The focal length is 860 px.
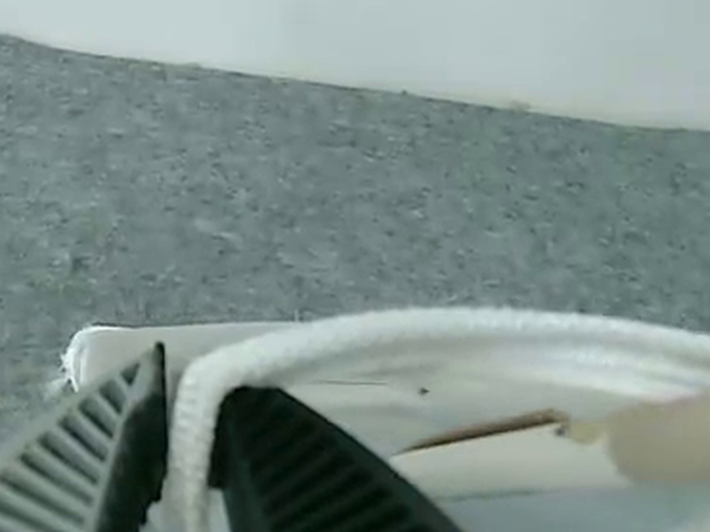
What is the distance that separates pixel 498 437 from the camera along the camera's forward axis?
0.504ft

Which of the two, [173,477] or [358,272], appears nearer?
[173,477]

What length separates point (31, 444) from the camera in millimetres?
107

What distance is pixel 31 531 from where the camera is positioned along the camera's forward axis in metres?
0.091

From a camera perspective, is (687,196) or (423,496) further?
(687,196)

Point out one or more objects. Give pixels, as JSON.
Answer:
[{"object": "pouch", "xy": [458, 339]}]

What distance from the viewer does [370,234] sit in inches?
15.39

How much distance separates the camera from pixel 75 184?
14.69 inches

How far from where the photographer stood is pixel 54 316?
33.0cm

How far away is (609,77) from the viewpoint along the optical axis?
47.9 cm

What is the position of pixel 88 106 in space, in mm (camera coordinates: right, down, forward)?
(-128, -77, 405)

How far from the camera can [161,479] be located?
0.122 meters

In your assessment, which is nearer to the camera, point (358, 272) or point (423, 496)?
point (423, 496)

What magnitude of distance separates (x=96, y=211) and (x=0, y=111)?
7.6 cm

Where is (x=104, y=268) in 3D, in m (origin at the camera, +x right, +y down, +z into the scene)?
(-0.103, 0.001, 0.349)

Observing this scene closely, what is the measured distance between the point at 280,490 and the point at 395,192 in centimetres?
31.6

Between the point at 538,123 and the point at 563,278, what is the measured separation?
105 mm

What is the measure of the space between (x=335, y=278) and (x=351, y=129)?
0.096 metres
